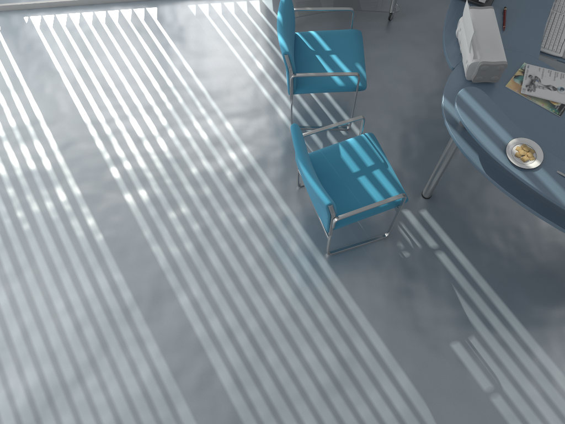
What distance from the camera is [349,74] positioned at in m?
2.81

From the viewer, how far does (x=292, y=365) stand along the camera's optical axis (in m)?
2.65

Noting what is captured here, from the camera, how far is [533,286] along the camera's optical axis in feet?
9.25

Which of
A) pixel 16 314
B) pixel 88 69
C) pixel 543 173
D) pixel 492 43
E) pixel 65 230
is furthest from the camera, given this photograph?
pixel 88 69

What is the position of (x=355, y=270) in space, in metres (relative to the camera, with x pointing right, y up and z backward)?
(0.43, -0.34, -2.88)

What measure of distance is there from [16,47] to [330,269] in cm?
287

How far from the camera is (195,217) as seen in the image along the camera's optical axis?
304cm

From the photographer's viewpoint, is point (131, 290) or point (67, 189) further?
point (67, 189)

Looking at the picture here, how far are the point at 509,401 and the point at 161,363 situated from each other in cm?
186

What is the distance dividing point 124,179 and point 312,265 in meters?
1.34

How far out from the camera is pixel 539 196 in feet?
7.28

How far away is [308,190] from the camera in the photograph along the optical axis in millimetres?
2662

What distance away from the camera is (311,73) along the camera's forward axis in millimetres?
2815

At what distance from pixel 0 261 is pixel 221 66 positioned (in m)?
1.94

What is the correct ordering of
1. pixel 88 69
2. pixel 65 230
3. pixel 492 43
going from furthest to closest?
pixel 88 69 > pixel 65 230 > pixel 492 43

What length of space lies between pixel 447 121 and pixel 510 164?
402mm

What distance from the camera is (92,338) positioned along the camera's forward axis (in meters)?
2.73

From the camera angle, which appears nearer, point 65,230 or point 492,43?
point 492,43

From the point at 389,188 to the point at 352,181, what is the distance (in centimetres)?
20

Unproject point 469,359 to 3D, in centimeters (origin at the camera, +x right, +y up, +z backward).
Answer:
(102, -80, -265)

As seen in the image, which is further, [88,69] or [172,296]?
[88,69]

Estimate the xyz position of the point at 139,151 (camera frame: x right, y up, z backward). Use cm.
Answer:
(-95, 40, -325)

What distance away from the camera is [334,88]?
296 centimetres
